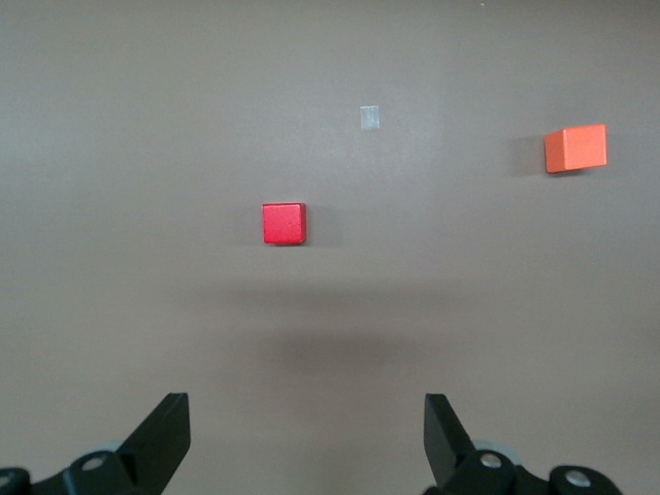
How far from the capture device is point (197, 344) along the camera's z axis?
570 mm

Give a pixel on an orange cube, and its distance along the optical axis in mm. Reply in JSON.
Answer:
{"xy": [576, 147], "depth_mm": 473}

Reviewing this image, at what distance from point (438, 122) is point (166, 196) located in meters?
0.378

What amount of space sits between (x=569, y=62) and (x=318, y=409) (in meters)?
0.573

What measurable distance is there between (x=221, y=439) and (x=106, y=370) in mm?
196

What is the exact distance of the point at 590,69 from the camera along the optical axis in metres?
0.503

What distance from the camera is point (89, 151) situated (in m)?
0.541

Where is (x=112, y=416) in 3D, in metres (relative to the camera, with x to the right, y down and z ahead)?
(-0.327, 0.244, 0.589)

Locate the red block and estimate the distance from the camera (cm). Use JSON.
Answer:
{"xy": [284, 223], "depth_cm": 50.8}

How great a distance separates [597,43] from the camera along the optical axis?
49.9 cm

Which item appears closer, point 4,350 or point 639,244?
point 639,244

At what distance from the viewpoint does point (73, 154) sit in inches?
21.37

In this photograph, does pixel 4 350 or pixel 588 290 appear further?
pixel 4 350

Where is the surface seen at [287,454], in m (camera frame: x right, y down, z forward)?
(-0.068, 0.298, 0.585)

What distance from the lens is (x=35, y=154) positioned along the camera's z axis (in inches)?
21.45

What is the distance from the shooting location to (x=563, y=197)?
1.719 ft

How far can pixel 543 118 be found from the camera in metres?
0.513

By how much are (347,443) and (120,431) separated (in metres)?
0.338
